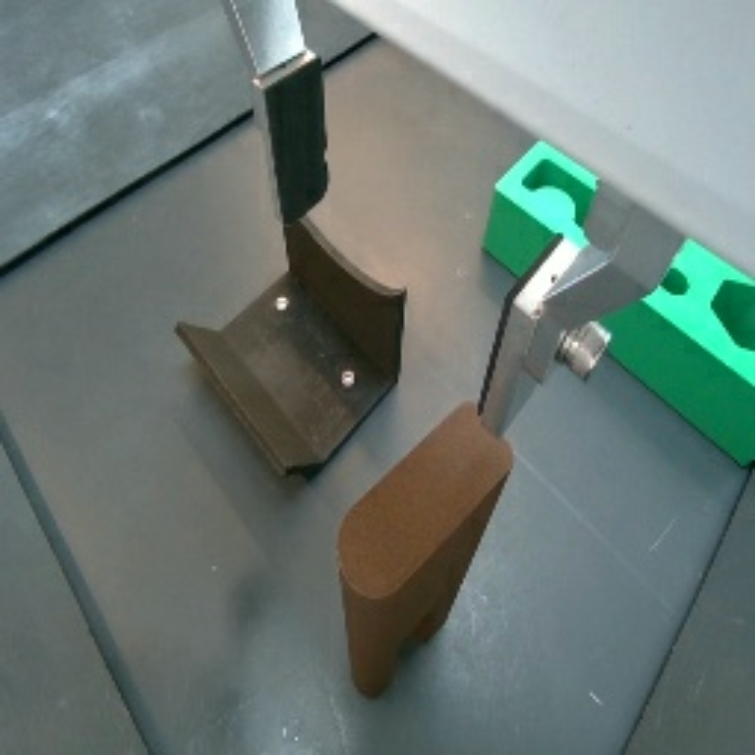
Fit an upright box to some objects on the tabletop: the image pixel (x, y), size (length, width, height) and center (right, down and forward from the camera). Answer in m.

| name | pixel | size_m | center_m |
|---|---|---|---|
| brown block | [405, 550] | [0.063, 0.027, 0.150] | [0.013, 0.073, 0.205] |
| black metal bracket | [317, 352] | [0.118, 0.105, 0.062] | [-0.061, -0.017, 0.319] |

